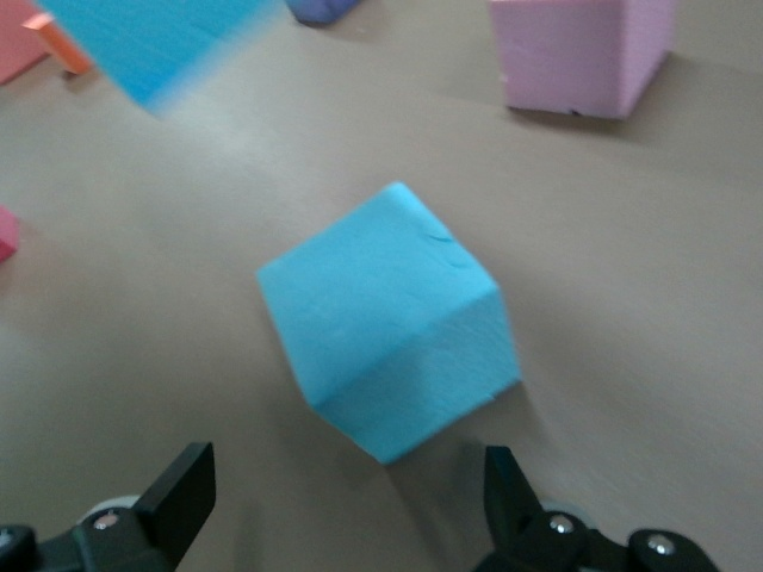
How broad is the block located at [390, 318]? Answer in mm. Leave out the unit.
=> 62
